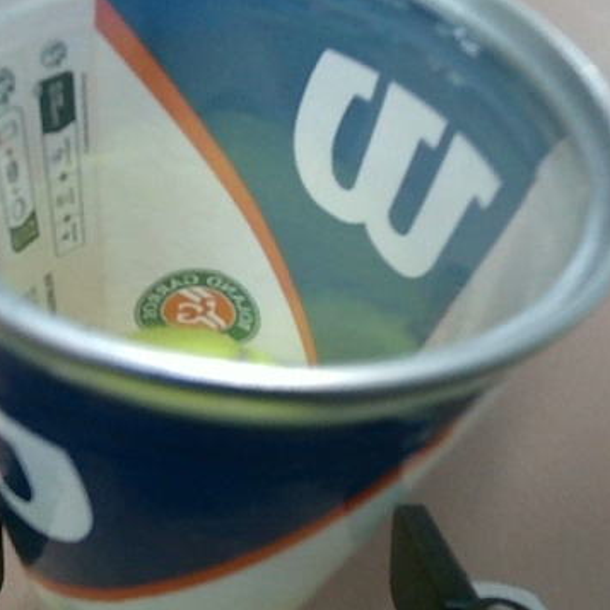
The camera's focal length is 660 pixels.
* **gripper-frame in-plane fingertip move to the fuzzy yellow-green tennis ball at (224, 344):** right by 0.6 centimeters; up by 4.3 centimeters
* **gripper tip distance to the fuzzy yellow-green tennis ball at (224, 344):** 5.7 centimeters
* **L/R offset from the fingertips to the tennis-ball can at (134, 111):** left by 1.4 centimeters
